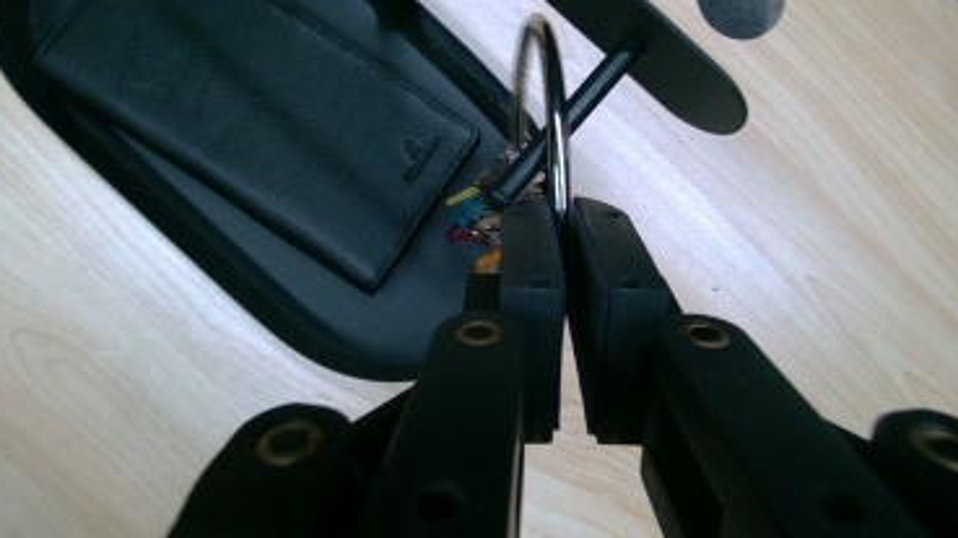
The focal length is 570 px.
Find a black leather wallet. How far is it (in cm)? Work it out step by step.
Location: (232, 84)
Edge pixels: (200, 179), (310, 21)
Apparent size = √((310 - 200)² + (179 - 21)²) = 193 px
True size ≈ 8.9 cm
Depth = focal length × true size / apparent size = 570 × 8.9 / 193 = 26.3 cm
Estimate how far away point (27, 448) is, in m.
0.270
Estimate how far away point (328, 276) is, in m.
0.280
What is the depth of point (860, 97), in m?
0.307
